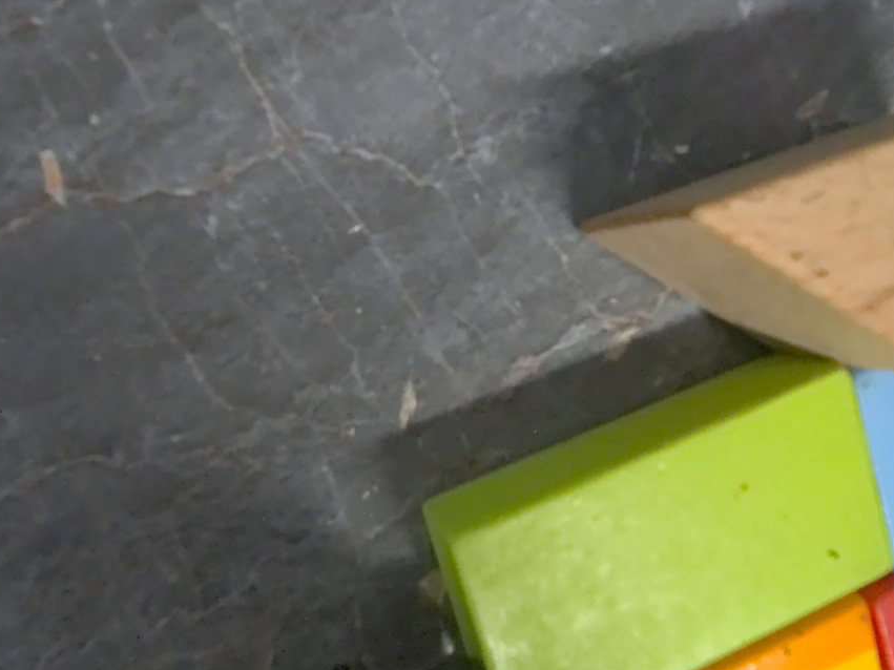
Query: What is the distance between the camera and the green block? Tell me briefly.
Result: Approximately 9.3 cm.
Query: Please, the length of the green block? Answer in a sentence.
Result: It's 6.1 cm long.
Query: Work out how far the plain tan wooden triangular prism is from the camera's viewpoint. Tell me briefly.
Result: Roughly 8.0 cm from the viewpoint.
